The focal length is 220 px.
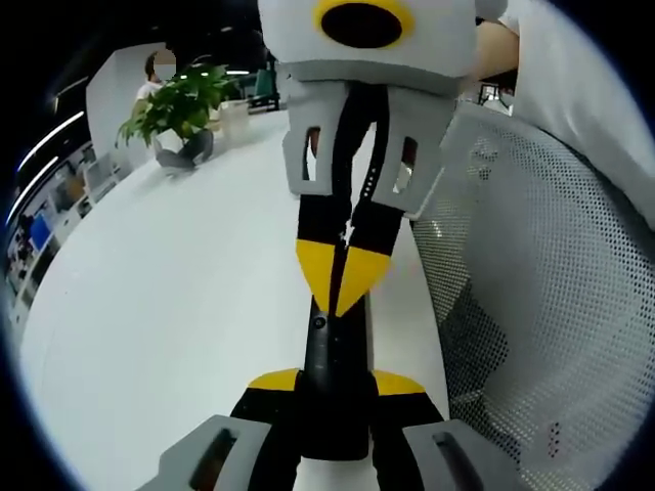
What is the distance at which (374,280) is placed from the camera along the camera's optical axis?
0.111 metres

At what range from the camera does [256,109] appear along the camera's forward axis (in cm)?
156.5

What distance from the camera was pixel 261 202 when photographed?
0.271 meters

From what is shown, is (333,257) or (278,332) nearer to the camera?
(333,257)

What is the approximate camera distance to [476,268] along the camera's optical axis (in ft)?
0.583

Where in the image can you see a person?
(164, 78)

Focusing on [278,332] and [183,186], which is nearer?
[278,332]

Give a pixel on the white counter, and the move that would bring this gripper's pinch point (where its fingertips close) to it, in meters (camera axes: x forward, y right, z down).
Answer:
(164, 308), offset (0.029, -0.164, -0.008)

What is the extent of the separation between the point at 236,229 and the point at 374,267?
0.614 ft

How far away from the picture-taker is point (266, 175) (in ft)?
1.097

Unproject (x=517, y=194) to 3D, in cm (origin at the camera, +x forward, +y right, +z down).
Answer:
(13.4, 15.5, -6.0)

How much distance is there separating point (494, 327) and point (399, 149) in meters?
0.164

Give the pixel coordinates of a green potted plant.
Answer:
(179, 101)

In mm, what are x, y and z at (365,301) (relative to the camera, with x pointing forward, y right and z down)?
(165, 21, 29)

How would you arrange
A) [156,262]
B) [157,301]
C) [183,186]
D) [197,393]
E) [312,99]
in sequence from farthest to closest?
1. [183,186]
2. [156,262]
3. [157,301]
4. [197,393]
5. [312,99]

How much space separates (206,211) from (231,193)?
0.169 ft

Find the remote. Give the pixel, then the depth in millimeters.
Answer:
(330, 378), 104 millimeters

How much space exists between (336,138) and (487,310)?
18.3cm

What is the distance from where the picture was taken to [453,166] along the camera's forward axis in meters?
0.209

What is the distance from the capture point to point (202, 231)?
231 mm

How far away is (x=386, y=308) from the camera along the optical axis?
0.160m
